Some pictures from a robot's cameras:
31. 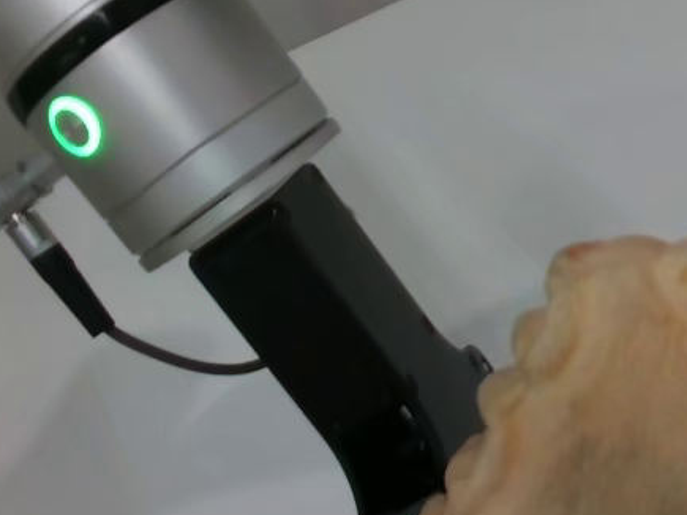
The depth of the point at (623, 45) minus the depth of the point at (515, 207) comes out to 3.8 in.
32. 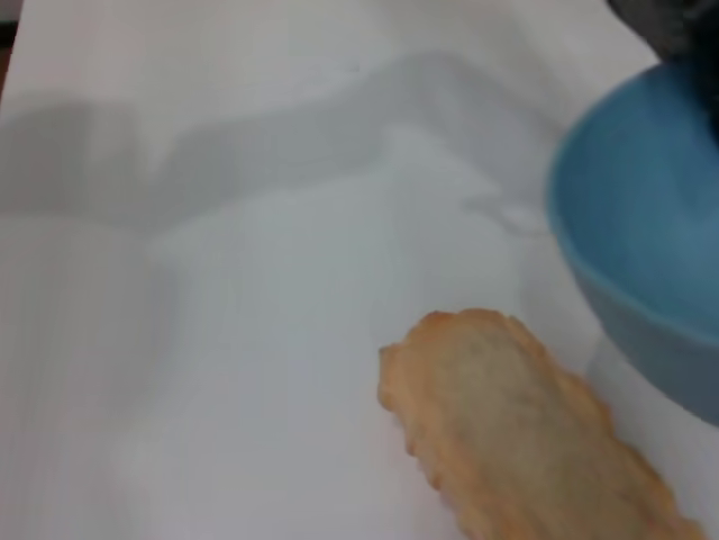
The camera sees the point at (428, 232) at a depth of 13.4 in.
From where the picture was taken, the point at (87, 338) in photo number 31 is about 21.3 in away.
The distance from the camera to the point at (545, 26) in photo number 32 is 18.0 in.
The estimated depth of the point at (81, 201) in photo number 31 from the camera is 25.9 in.
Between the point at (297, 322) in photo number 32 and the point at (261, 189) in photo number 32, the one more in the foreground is the point at (297, 322) in photo number 32.
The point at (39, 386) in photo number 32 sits 11.2 in from the camera.
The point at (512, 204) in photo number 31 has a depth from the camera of 20.6 in.
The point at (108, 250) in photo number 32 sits 13.1 in from the camera.
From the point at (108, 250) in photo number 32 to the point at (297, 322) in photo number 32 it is 4.0 in.
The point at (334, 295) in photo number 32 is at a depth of 12.4 in.
